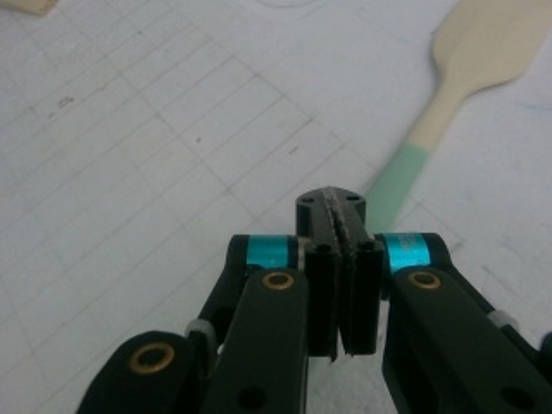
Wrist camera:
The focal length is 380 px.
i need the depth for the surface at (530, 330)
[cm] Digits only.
11.4
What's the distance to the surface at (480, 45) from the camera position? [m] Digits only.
0.163
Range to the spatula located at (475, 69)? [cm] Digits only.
15.8
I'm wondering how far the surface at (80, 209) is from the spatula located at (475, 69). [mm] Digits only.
182
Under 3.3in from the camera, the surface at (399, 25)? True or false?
False
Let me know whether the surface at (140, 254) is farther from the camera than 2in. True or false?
True
